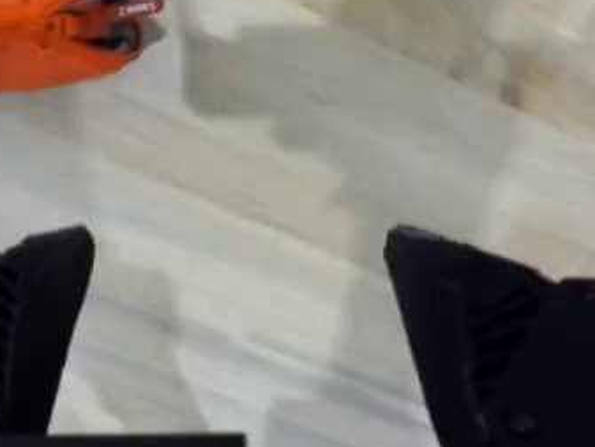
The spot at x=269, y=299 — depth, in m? 0.457
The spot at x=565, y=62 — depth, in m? 0.382
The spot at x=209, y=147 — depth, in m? 0.403
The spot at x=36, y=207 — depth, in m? 0.422
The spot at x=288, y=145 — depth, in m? 0.403
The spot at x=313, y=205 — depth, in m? 0.424
